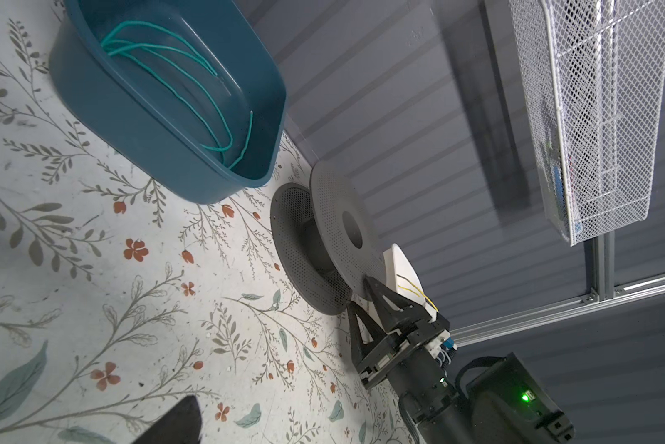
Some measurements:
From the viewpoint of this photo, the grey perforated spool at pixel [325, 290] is 40cm away.
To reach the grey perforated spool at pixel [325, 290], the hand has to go left.
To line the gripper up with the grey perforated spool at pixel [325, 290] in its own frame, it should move 1cm left and 14cm down.
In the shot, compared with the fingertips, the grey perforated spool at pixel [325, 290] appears higher.
